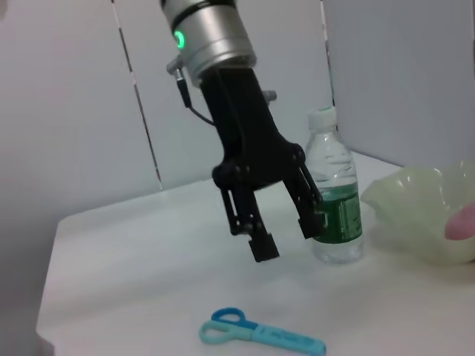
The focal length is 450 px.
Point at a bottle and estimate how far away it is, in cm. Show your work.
Position in the image: (330, 163)
Endpoints: (325, 109), (340, 263)
Size in the image = √((340 − 325)² + (263 − 109)²) = 155 px
Actual size ≈ 17.9 cm
Depth = focal length × actual size ÷ size in the image = 450 × 17.9 ÷ 155 = 52.0 cm
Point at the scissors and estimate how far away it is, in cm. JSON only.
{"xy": [241, 329], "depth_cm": 42.4}
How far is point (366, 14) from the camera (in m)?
0.795
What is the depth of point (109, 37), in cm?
82.8
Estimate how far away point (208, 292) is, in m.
0.512
